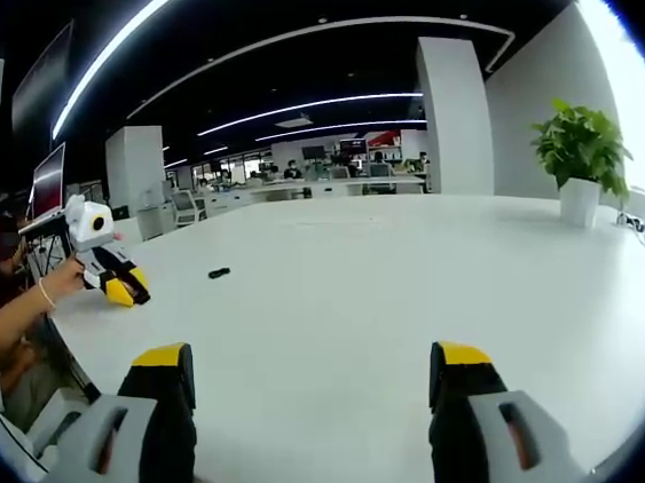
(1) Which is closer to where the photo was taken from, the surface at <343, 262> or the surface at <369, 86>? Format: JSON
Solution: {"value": "surface at <343, 262>"}
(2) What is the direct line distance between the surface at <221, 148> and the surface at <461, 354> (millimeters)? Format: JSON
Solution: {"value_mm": 5986}
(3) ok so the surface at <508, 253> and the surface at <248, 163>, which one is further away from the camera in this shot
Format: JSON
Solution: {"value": "surface at <248, 163>"}
